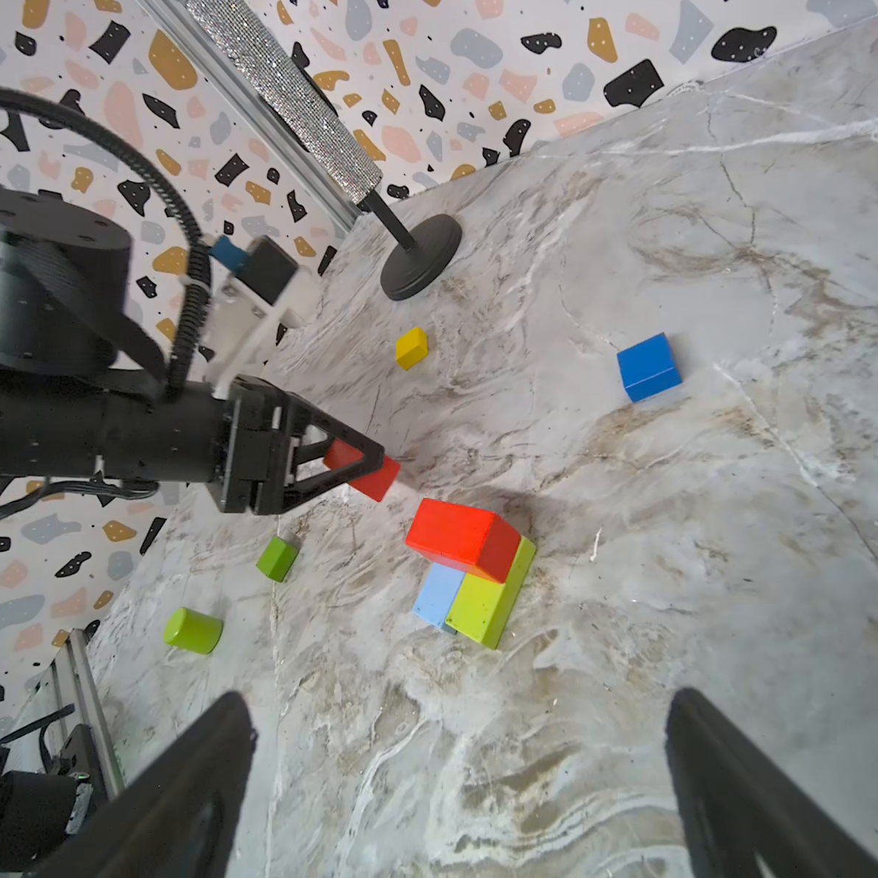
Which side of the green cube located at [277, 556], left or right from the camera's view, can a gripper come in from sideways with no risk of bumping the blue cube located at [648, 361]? left
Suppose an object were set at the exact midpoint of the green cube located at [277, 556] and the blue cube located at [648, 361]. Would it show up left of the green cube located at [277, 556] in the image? no
